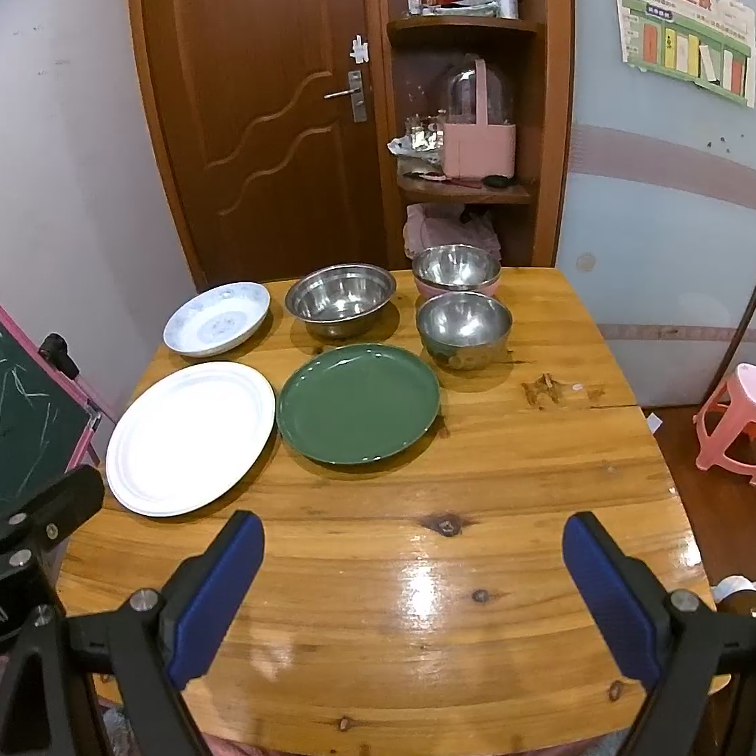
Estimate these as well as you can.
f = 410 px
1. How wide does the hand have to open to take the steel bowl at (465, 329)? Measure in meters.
0.10m or so.
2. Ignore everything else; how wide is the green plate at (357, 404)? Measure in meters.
It measures about 0.18m.
